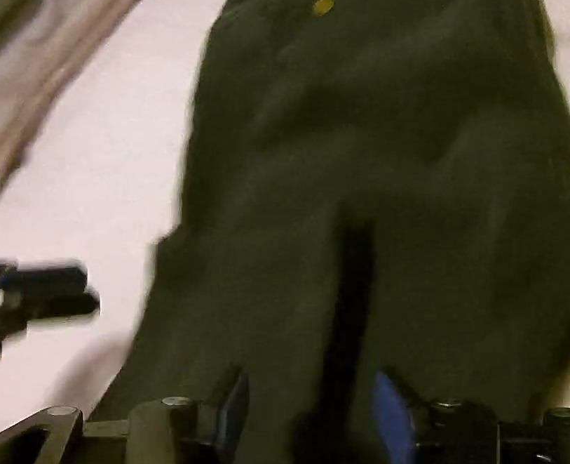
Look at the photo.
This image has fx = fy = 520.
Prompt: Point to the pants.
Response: (382, 105)

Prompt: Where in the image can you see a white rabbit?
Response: I don't see the white rabbit anywhere in the frame.

